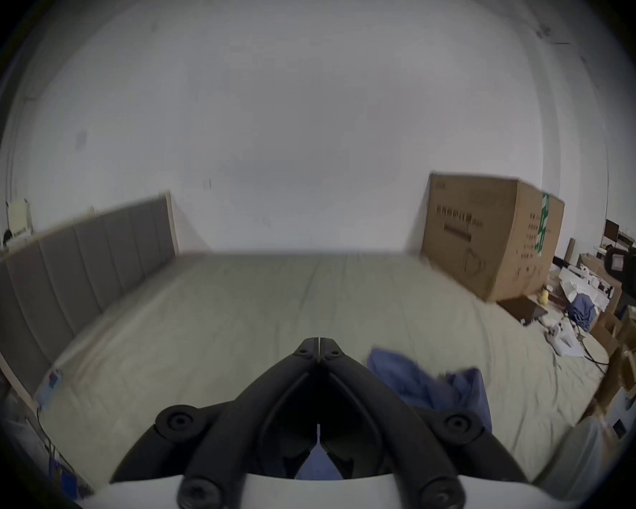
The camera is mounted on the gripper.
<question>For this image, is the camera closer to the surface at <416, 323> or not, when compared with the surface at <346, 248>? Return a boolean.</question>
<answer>True</answer>
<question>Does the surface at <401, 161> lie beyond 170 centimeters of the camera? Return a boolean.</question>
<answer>False</answer>
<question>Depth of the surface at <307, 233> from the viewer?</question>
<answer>109 centimeters</answer>
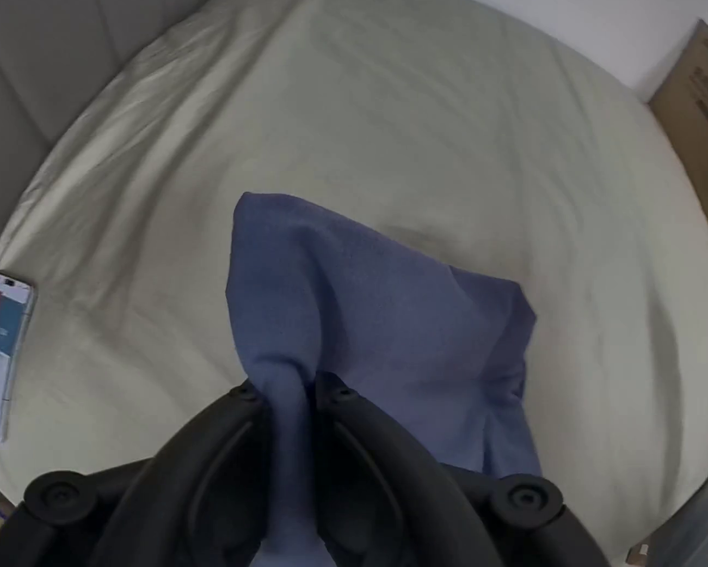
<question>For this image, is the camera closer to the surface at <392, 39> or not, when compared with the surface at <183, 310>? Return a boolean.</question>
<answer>False</answer>
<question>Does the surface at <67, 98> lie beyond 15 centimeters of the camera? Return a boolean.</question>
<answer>True</answer>
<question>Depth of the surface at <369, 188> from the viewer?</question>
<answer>27 centimeters</answer>
